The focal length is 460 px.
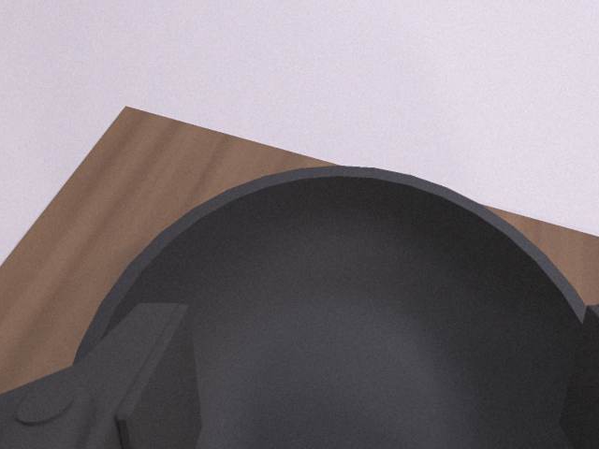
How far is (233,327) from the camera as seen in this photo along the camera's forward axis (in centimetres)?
10.6

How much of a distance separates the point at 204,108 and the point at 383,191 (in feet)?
0.248

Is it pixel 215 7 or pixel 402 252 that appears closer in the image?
pixel 402 252

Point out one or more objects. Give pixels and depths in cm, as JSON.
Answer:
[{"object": "bowl", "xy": [360, 316], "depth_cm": 11.0}]

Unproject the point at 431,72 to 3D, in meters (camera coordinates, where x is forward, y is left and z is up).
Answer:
(0.164, -0.048, 0.055)

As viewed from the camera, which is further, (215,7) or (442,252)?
(215,7)

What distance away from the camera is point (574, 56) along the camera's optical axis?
171mm

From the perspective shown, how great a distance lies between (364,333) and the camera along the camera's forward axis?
0.352ft

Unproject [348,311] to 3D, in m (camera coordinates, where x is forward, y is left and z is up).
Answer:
(0.110, -0.012, -0.021)

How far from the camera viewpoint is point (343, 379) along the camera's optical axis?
0.334 ft

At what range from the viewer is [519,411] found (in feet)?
0.300

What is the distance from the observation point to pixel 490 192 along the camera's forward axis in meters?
0.136

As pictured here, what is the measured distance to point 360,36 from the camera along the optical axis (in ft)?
0.571

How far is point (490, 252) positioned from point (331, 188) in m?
0.038

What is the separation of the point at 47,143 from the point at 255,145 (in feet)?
0.201

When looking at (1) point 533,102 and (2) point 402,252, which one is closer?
(2) point 402,252

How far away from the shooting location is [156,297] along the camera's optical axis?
94mm

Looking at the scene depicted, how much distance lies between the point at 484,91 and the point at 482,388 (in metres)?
0.106
